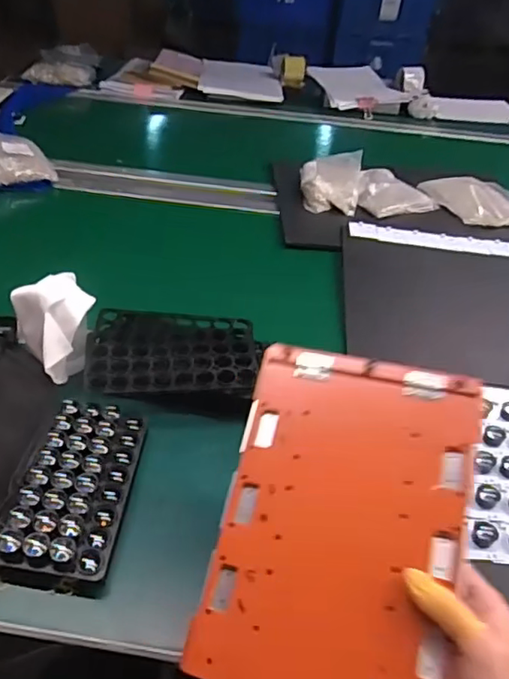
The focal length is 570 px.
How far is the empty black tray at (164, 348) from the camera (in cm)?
69.4
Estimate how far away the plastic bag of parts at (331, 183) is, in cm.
109.3
